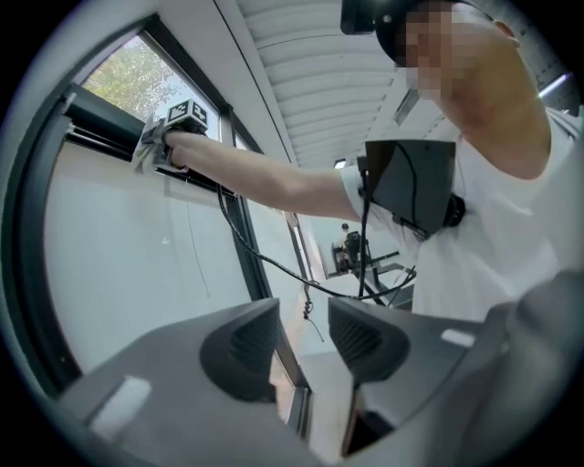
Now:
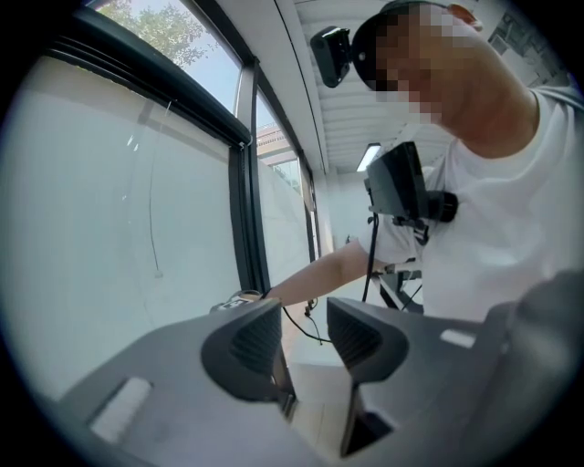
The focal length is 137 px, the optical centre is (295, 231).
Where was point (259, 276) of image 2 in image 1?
[264, 289]
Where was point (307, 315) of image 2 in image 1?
[305, 317]
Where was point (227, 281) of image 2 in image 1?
[243, 295]
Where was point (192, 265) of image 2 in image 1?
[219, 288]
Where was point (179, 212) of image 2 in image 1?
[205, 253]
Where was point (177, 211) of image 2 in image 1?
[204, 253]
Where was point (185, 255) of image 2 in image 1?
[214, 282]
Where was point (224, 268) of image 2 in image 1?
[239, 287]
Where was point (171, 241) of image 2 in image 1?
[204, 274]
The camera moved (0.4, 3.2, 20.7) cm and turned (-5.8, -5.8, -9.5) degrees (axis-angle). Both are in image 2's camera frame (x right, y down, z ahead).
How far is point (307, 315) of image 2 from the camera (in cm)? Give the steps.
Same point in image 1: (305, 317)
Lens distortion: too large to triangulate
Depth: about 86.7 cm
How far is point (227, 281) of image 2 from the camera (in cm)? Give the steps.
Same point in image 1: (243, 295)
Lens distortion: too large to triangulate
Depth: about 43.3 cm
